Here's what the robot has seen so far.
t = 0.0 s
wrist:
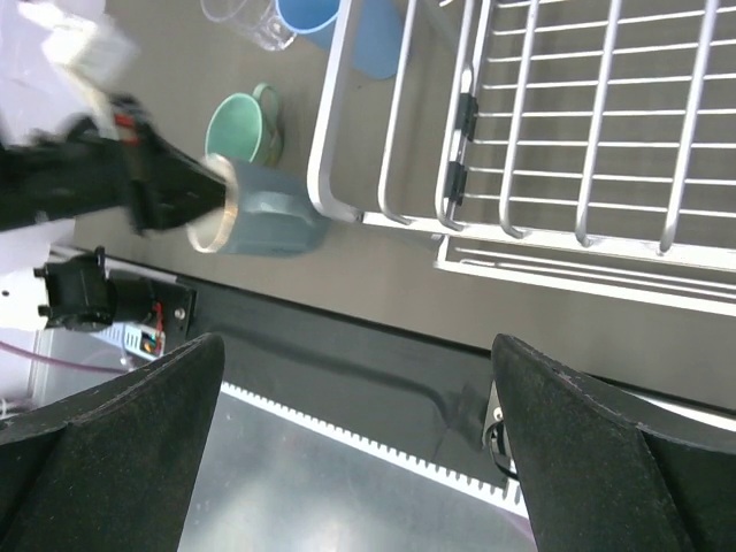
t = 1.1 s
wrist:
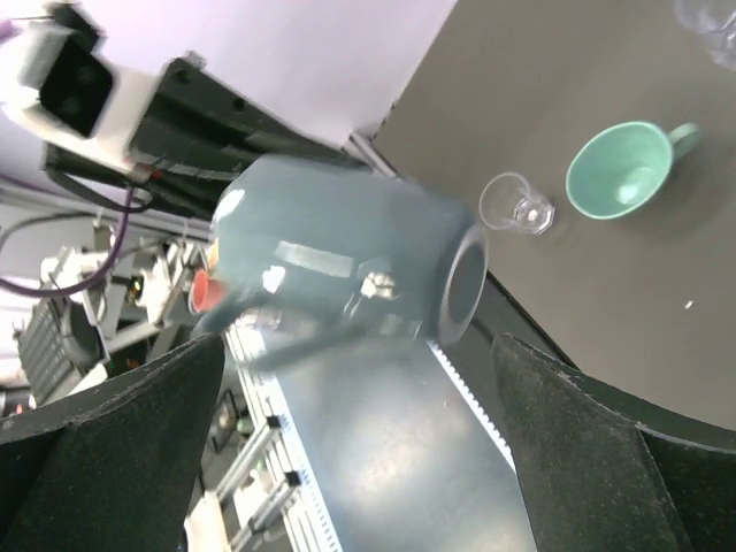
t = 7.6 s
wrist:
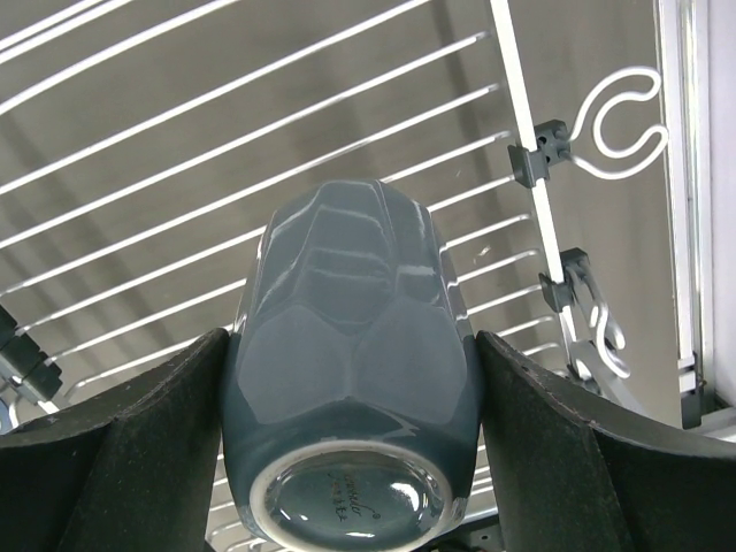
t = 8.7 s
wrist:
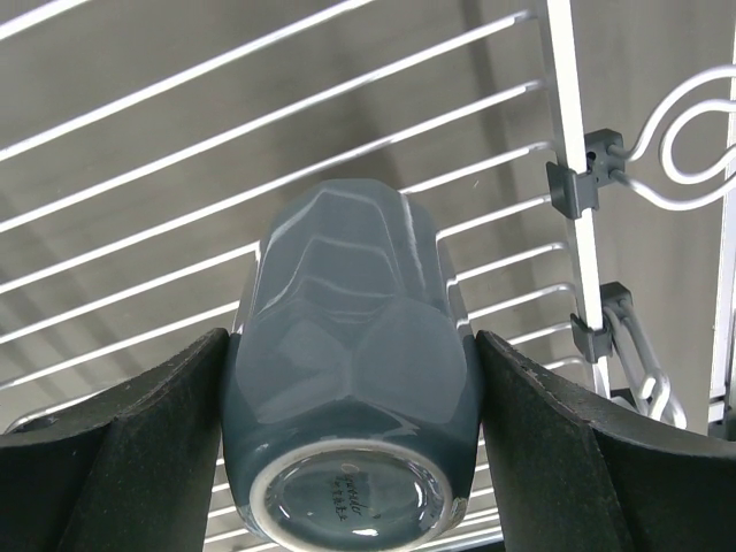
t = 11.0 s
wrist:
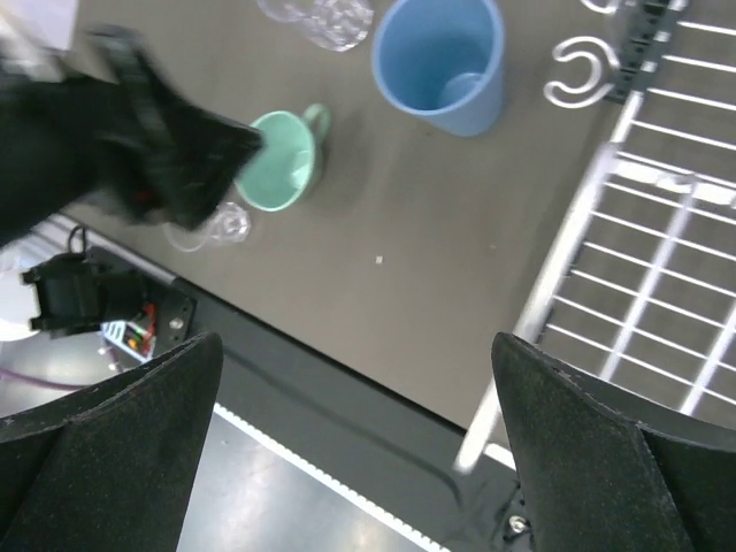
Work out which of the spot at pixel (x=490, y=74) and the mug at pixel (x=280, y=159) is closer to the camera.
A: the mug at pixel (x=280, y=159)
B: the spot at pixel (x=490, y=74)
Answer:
B
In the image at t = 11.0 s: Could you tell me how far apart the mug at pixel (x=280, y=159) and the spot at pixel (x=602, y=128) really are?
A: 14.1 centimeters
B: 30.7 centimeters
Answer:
B
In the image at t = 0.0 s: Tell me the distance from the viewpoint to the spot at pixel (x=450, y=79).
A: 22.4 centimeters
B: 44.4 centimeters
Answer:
B
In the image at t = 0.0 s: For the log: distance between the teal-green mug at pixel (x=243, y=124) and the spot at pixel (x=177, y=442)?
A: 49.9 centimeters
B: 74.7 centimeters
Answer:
A
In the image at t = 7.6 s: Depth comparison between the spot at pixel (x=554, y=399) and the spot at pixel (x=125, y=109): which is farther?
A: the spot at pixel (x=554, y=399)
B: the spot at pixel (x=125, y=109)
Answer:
B
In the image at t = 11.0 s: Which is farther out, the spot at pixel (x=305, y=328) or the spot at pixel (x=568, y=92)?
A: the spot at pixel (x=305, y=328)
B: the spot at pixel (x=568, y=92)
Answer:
A
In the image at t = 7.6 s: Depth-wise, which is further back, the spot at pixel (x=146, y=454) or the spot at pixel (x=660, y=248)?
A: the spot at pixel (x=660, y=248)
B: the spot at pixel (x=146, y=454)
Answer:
A
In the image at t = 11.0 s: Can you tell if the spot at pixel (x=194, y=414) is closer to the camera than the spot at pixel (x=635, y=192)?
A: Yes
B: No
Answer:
A
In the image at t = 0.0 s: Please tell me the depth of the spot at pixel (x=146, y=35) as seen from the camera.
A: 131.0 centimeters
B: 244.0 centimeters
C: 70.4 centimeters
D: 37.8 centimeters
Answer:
C
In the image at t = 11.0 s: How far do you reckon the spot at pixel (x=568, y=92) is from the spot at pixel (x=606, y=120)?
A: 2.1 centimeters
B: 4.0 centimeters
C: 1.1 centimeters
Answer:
B
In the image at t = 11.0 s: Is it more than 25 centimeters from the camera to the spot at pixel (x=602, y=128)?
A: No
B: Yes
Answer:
B
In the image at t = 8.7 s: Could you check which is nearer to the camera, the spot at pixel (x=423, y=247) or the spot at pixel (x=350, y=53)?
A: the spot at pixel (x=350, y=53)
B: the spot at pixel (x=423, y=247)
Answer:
B
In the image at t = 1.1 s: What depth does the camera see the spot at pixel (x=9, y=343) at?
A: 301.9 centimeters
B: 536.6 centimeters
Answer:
A
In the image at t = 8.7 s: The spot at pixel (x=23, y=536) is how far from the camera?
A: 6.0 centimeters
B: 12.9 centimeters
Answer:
A
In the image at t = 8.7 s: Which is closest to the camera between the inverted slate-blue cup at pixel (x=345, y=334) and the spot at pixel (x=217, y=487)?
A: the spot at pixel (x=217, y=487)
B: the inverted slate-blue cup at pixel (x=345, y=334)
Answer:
B
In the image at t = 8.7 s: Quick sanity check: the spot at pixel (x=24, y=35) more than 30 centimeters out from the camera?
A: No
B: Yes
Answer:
A
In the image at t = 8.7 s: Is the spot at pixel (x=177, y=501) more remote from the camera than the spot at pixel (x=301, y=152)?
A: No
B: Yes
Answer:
A
